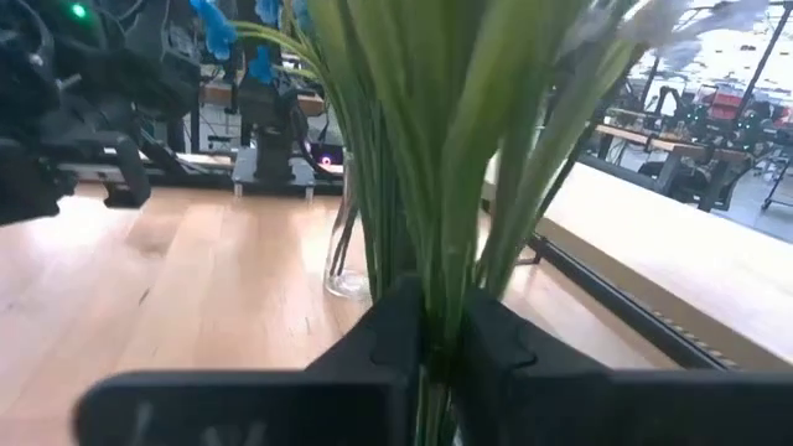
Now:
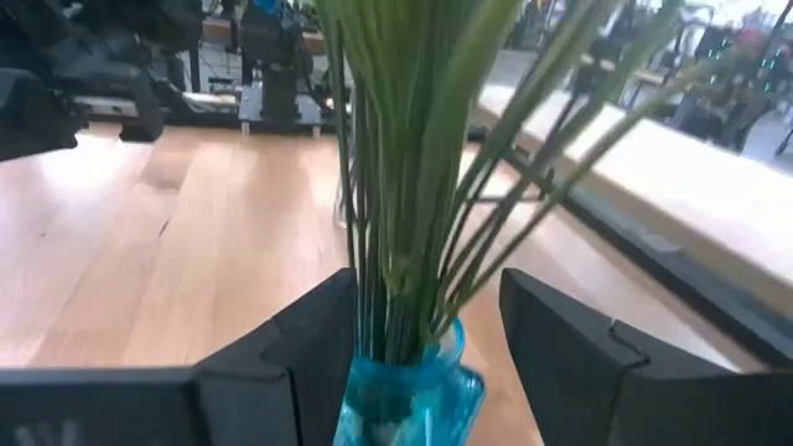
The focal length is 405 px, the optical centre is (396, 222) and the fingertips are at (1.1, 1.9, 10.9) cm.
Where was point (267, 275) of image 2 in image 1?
[251, 346]
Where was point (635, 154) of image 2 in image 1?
[620, 215]
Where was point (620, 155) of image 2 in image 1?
[606, 217]
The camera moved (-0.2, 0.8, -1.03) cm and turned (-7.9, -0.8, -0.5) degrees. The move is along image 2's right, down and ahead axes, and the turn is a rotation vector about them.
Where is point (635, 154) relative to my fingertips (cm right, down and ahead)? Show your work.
In image 1: (620, 215)
Lens distortion: small
Without the rotation = (620, 215) rotated by (7.9, 0.8, 0.5) degrees = (630, 160)
Disparity in y = 160 - 154 = 6 px, too small to triangulate
Depth by eye ≈ 27.6 cm
Right of the camera = (x - centre x) * depth / focal length = (635 - 396) * 27.6 / 405 = 16.3 cm
Down from the camera = (y - centre y) * depth / focal length = (154 - 222) * 27.6 / 405 = -4.6 cm
From the fingertips = (right, down, depth) - fingertips = (16.3, -4.6, 27.6) - (1.1, 1.9, 10.9) = (15.2, -6.5, 16.7) cm
Would the fingertips close on that exact spot? no
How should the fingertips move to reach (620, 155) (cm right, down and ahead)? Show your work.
In image 1: (606, 217)
Lens distortion: small
Without the rotation = (606, 217) rotated by (7.9, 0.8, 0.5) degrees = (616, 162)
Disparity in y = 162 - 155 = 7 px, too small to triangulate
Depth by eye ≈ 27.1 cm
Right of the camera = (x - centre x) * depth / focal length = (620 - 396) * 27.1 / 405 = 15.0 cm
Down from the camera = (y - centre y) * depth / focal length = (155 - 222) * 27.1 / 405 = -4.5 cm
From the fingertips = (right, down, depth) - fingertips = (15.0, -4.5, 27.1) - (1.1, 1.9, 10.9) = (13.9, -6.4, 16.2) cm
Would the fingertips close on that exact spot? no
